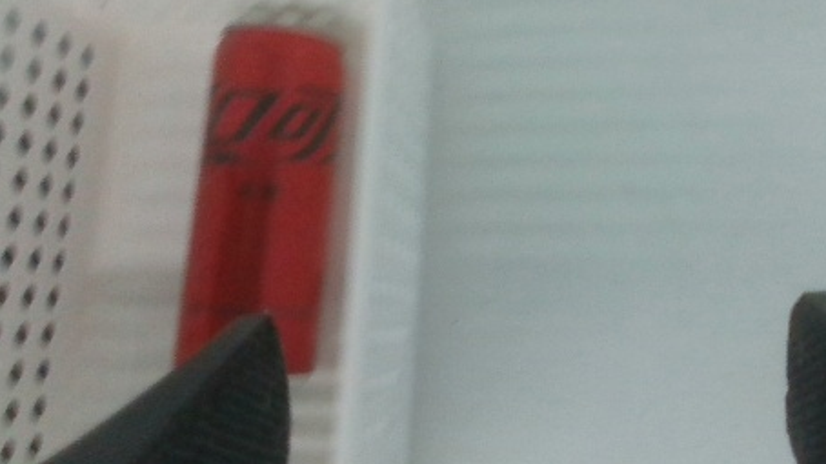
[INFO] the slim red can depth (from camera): 32.1cm
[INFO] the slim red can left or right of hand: left
